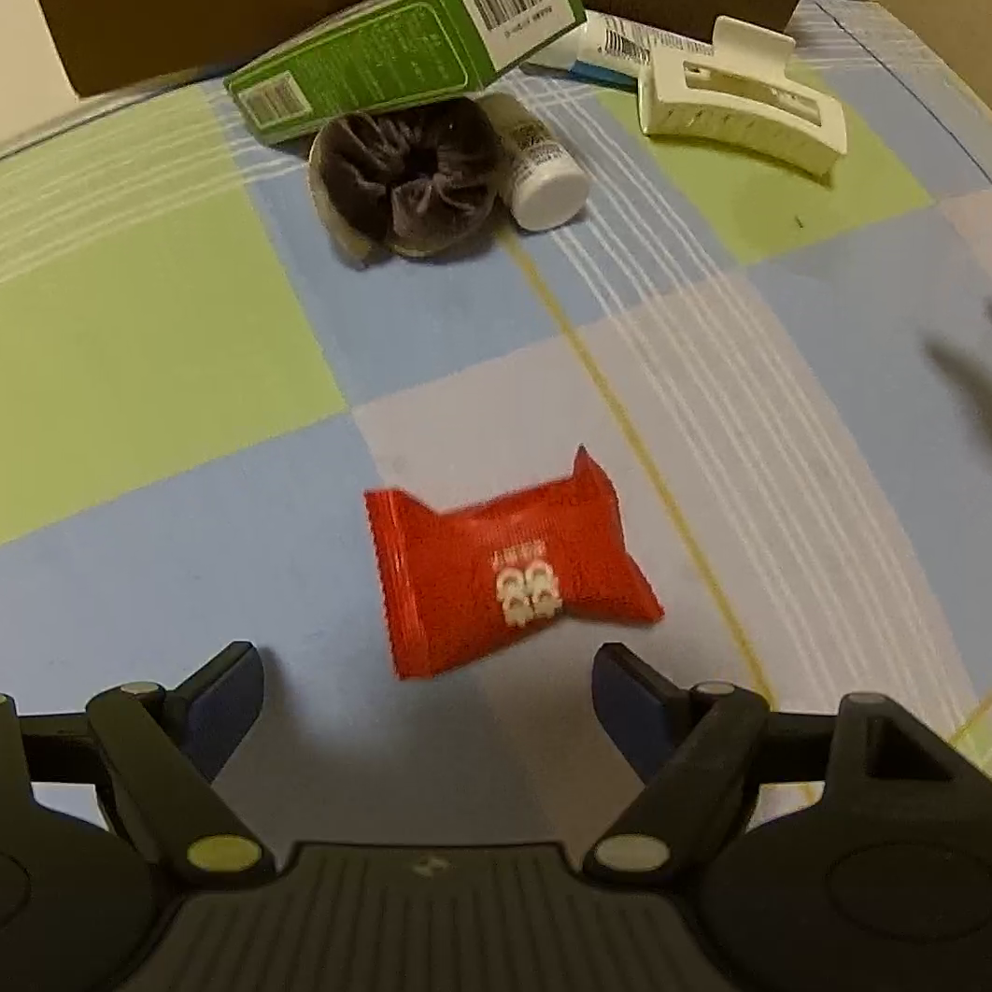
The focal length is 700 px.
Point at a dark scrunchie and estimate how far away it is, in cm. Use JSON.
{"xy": [409, 177], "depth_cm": 19.6}
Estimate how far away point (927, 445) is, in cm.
20.1
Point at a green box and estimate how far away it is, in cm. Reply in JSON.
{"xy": [435, 38], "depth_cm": 14.5}
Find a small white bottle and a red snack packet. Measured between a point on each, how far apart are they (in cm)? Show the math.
Small white bottle: at (544, 186), depth: about 19.9 cm
Red snack packet: at (472, 578), depth: about 16.3 cm
Gap in the image plane: about 11.7 cm
Depth gap = 19.9 - 16.3 = 3.6 cm
Straight-line distance = sqrt(gap in the image plane^2 + depth gap^2) = sqrt(11.7^2 + 3.6^2) = 12.2 cm
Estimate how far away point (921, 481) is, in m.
0.196
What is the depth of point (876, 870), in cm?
5.0
